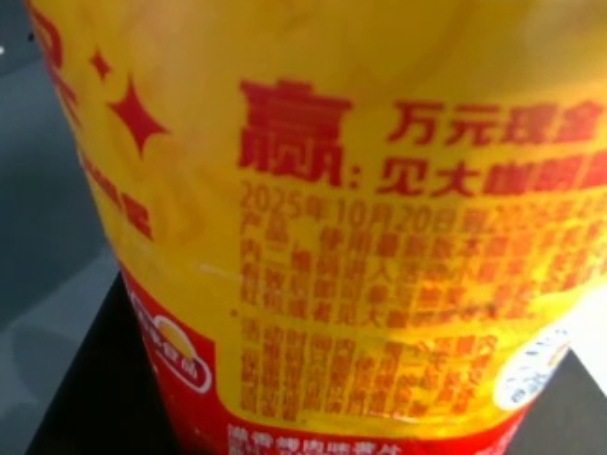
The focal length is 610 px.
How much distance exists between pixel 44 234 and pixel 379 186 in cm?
29.5

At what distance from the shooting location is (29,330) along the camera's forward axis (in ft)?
0.872

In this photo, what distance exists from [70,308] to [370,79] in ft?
0.892

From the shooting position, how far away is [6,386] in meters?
0.247

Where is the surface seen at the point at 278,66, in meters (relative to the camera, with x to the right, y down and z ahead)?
(-0.002, -0.009, 0.035)

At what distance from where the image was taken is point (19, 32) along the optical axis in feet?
1.186

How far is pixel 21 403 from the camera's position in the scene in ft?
0.801

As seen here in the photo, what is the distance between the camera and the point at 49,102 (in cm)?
36.6

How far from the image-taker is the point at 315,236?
0.043 metres

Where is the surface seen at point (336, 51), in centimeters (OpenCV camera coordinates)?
(0.2, -1.0, 3.4)

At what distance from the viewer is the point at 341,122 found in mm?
37

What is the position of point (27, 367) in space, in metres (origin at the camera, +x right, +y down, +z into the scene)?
(-0.118, 0.060, 0.254)

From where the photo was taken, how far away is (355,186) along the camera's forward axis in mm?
40

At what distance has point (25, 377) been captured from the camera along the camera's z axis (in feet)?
0.825
